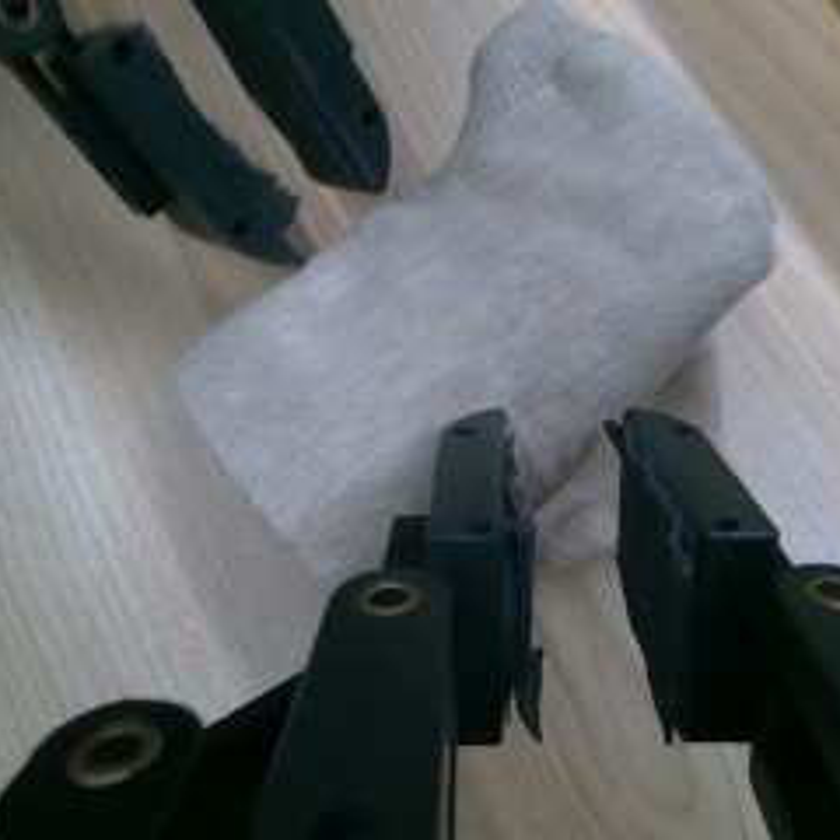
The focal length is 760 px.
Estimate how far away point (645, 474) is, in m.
0.081
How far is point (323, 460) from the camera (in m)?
0.086
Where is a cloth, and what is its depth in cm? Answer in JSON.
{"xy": [523, 288], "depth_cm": 9.1}
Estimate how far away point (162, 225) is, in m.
0.152
